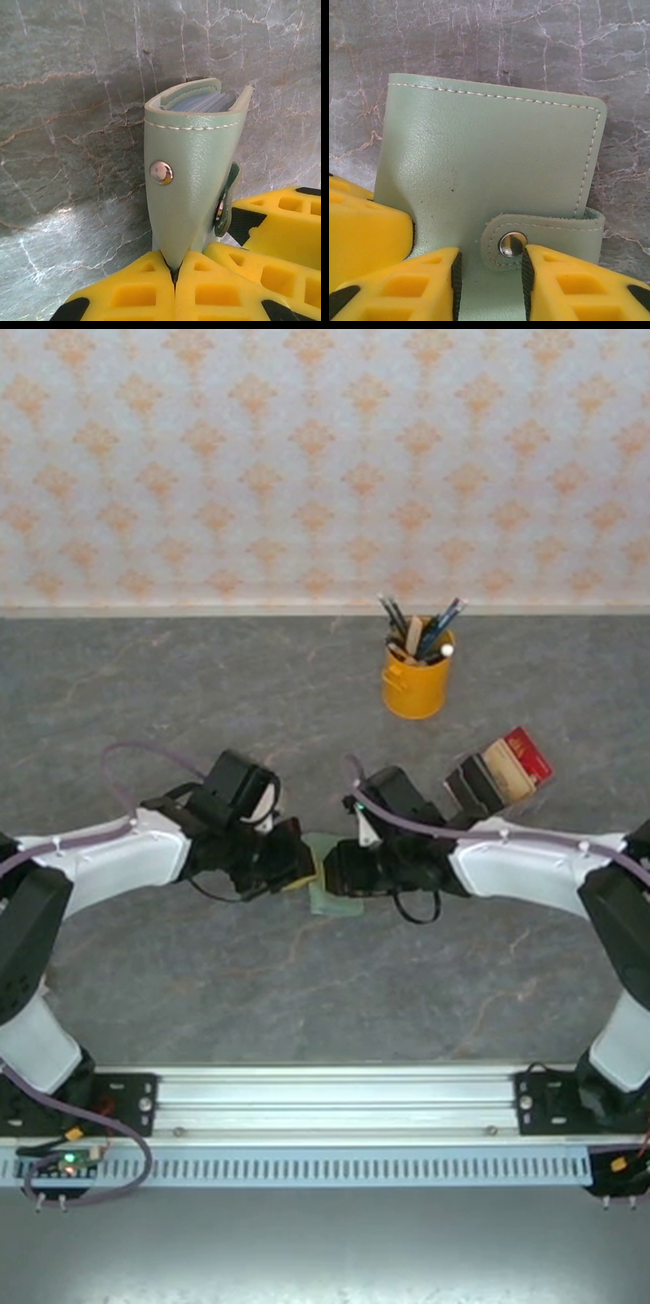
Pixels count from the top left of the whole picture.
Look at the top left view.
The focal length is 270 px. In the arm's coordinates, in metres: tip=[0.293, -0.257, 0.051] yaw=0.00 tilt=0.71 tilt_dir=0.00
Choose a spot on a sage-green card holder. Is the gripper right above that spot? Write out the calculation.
Sage-green card holder: pixel (192, 159)
Going straight down, the gripper lands at: (117, 218)
Gap right in the image ≈ 0.004 m
Gap up in the image ≈ 0.042 m
Image right, in the arm's axes = (cos(yaw), sin(yaw)) = (cos(0.00), sin(0.00)) = (1.000, 0.000)
Image up, in the arm's axes = (-sin(yaw), cos(yaw)) = (0.000, 1.000)
Move = gap right × image right + gap up × image up = 0.004 × (1.000, 0.000) + 0.042 × (0.000, 1.000) = (0.004, 0.042) m
New position = tip + move = (0.293, -0.257) + (0.004, 0.042) = (0.297, -0.215) m
Length of the move = √(0.004² + 0.042²) = 0.042 m
Lined up (within 0.02 m)? 0.042 ≥ 0.02, so no
